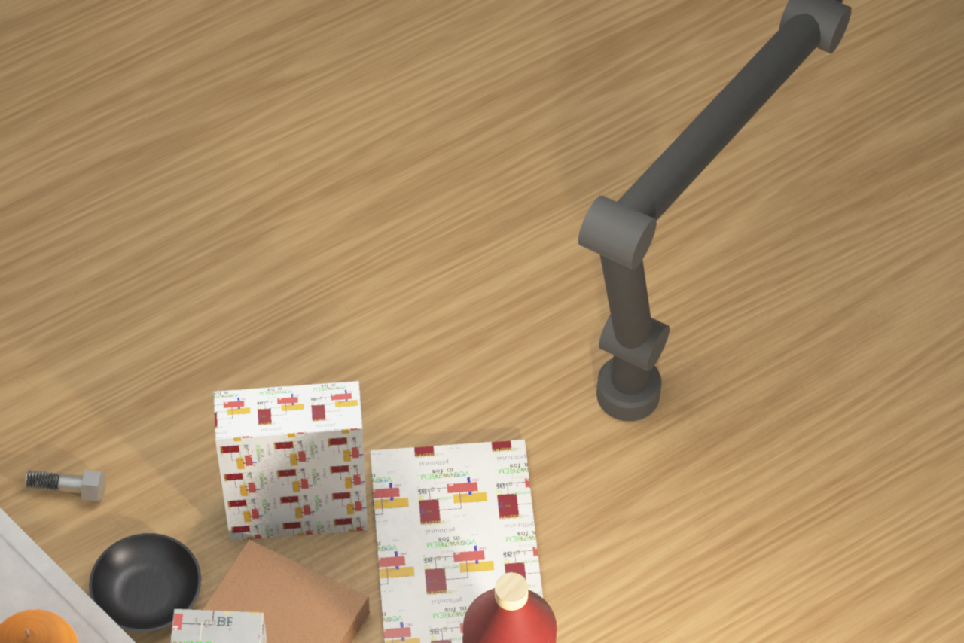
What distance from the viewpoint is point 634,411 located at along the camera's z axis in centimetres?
277.1

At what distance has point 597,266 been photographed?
290.8cm

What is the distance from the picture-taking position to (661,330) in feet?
8.817

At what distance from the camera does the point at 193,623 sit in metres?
2.485

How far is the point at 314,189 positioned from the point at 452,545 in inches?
19.86

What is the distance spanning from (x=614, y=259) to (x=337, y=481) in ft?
1.297

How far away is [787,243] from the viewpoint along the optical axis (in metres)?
2.928

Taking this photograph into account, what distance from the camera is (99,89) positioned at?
3.045 metres

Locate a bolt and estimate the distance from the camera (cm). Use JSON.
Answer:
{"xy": [69, 483], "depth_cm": 271.3}

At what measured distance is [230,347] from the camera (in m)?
2.840

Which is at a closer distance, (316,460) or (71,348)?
(316,460)

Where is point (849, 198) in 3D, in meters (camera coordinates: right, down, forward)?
(0.425, -0.142, 2.966)

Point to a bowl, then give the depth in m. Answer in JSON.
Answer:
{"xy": [145, 581], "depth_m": 2.670}

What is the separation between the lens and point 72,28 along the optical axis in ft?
10.164

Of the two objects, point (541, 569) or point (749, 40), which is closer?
point (541, 569)

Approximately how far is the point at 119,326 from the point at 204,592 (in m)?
0.353

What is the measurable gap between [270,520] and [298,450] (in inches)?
5.52

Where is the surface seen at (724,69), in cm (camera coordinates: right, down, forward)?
(29.1, -30.2, 307.2)

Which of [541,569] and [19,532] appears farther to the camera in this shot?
[541,569]
